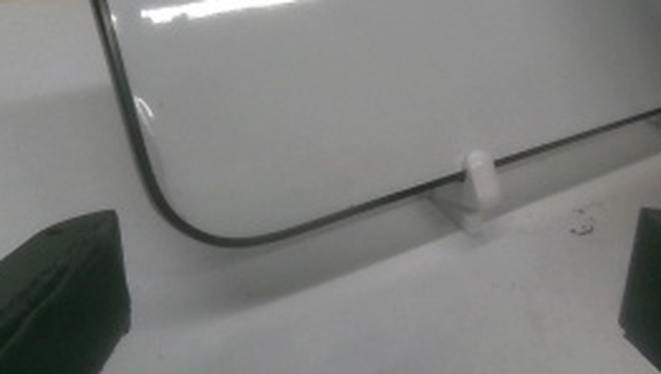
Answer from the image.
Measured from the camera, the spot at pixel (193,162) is 7 inches away.
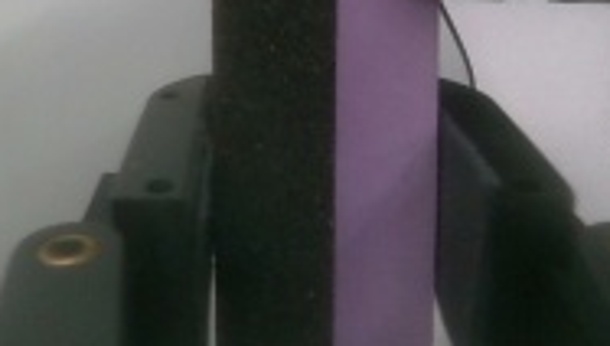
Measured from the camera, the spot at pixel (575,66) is 16 inches away.
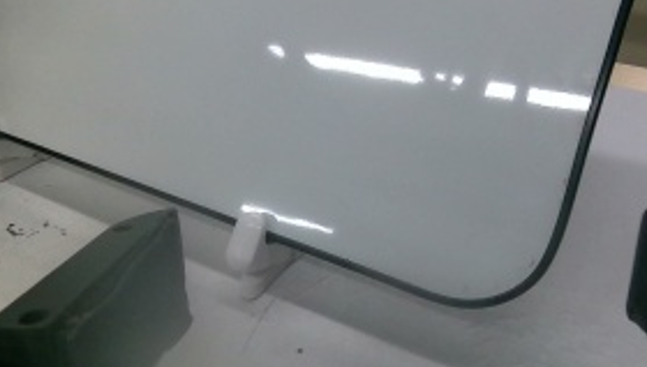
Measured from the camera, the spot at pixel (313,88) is 8 inches away.
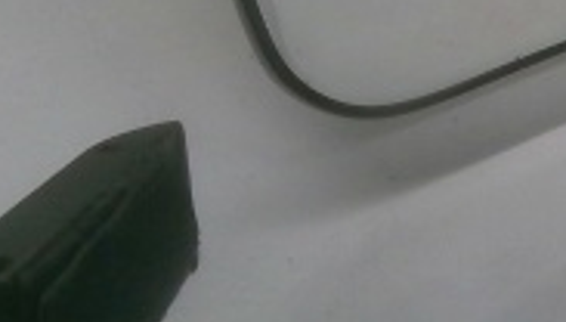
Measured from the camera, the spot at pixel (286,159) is 8 inches away.
